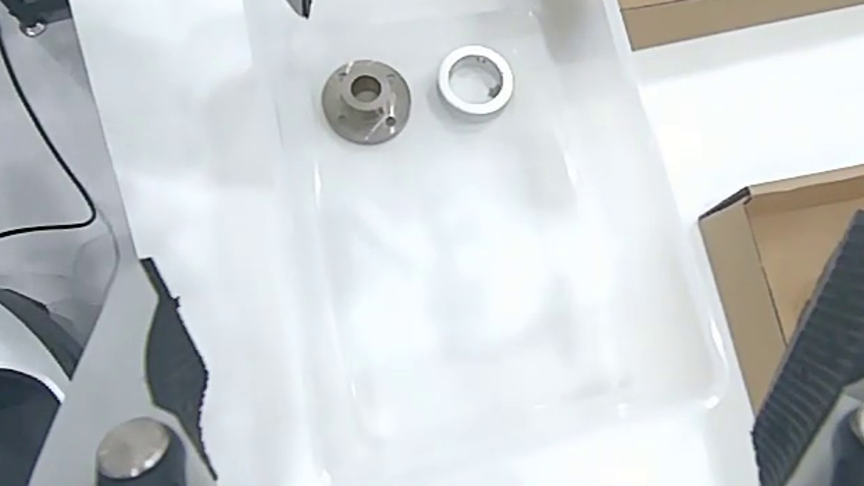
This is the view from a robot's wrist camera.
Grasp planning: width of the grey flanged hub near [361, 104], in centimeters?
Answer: 5.5 centimeters
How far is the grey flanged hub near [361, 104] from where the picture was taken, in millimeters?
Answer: 413 millimeters
